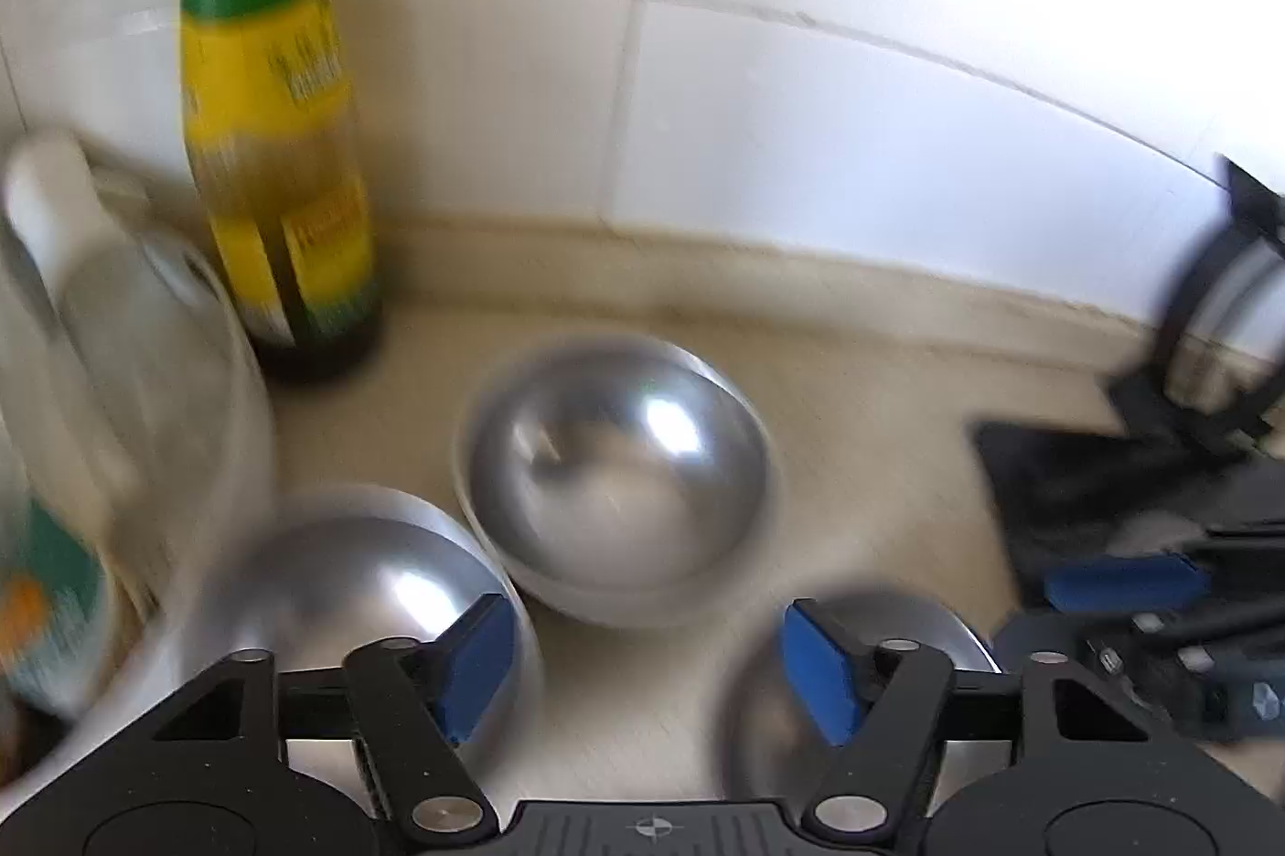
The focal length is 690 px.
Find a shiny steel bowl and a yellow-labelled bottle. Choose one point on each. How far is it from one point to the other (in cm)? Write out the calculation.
Shiny steel bowl: pixel (611, 465), depth ≈ 25.9 cm
Yellow-labelled bottle: pixel (266, 89), depth ≈ 16.9 cm
Offset in the image plane ≈ 16.1 cm
Depth offset = 25.9 - 16.9 = 9.0 cm
Total distance = sqrt(offset in the image plane^2 + depth offset^2) = sqrt(16.1^2 + 9.0^2) = 18.4 cm
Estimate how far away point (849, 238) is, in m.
0.332
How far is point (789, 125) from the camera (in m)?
0.277
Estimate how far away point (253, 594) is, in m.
0.182
